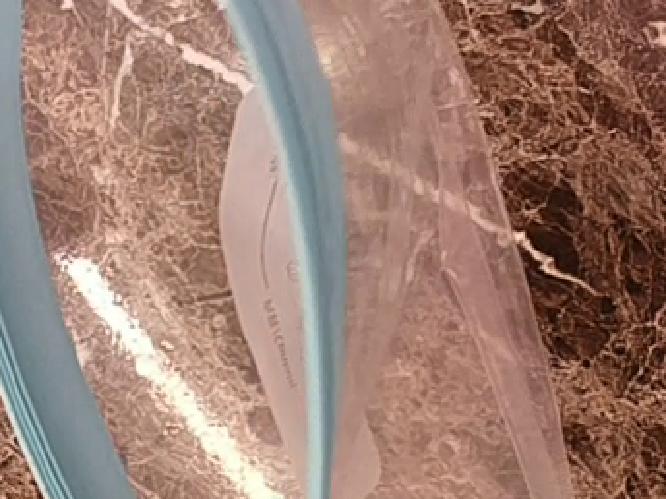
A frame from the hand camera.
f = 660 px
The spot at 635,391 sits 20.7 cm from the camera.
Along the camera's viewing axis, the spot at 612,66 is 21.7 cm out.
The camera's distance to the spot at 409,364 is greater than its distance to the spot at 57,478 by 14.0 cm.
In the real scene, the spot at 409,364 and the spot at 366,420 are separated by 2.4 cm, point to point.
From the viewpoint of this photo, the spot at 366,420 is 21.9 cm away.
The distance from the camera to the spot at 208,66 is 24.0 cm.
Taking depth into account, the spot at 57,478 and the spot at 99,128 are 19.2 cm apart.
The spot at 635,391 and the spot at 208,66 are 19.3 cm apart.
